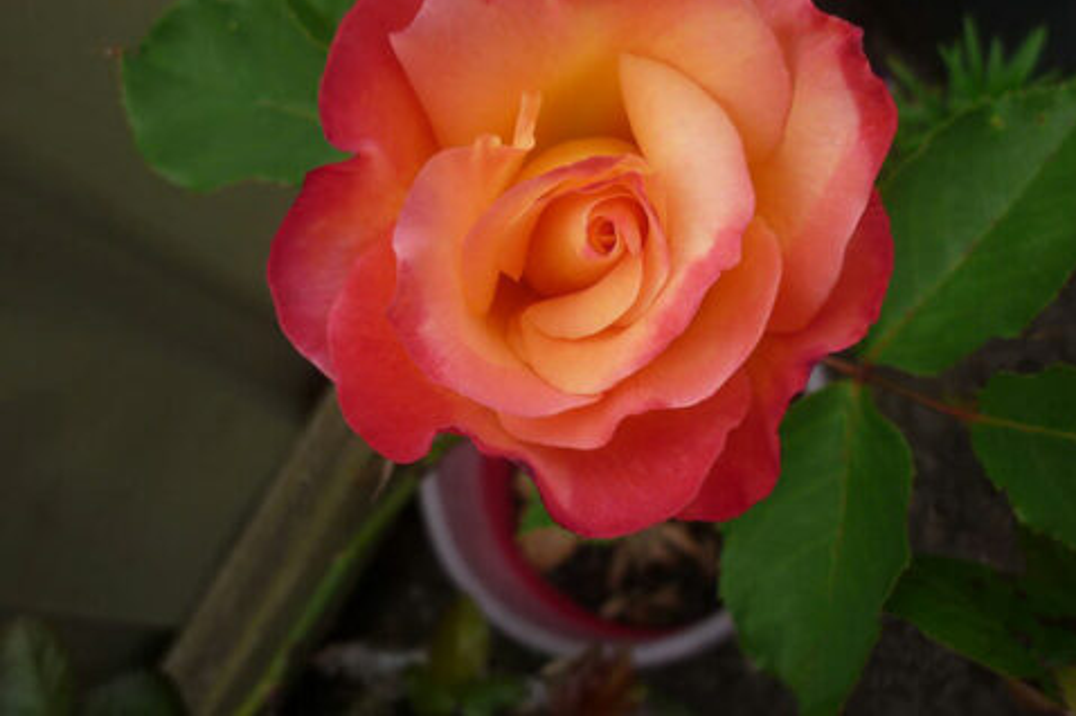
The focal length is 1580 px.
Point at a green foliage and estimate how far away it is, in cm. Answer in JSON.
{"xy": [998, 217], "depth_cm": 30.1}
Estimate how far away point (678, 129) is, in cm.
23.9
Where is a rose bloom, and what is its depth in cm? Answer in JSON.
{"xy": [595, 217], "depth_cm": 24.3}
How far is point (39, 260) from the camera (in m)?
0.43
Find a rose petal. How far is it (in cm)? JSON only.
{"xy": [584, 43], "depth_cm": 24.8}
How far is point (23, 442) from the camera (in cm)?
44.0
